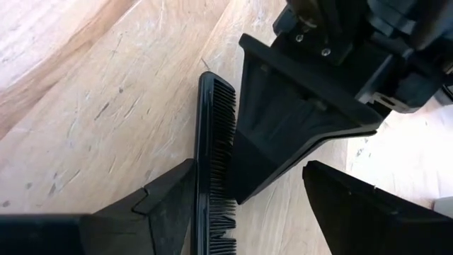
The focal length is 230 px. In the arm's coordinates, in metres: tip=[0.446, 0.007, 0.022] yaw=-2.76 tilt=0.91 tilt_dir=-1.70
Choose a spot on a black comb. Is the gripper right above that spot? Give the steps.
Black comb: pixel (214, 142)
Spot straight below the gripper: (250, 167)
Offset right in the picture ~ -0.014 m
Offset up in the picture ~ 0.013 m
Picture right, in the arm's axes = (cos(yaw), sin(yaw)) = (cos(-2.76), sin(-2.76)) = (-0.928, -0.372)
Picture up, in the arm's axes = (-sin(yaw), cos(yaw)) = (0.372, -0.928)
Move = offset right * picture right + offset up * picture up = -0.014 * (-0.928, -0.372) + 0.013 * (0.372, -0.928) = (0.018, -0.007) m
New position = tip + move = (0.446, 0.007) + (0.018, -0.007) = (0.464, 0.000) m
Distance to move = sqrt(0.018**2 + (-0.007)**2) = 0.019 m
Lined up (within 0.02 m)? 0.019 < 0.02, so yes
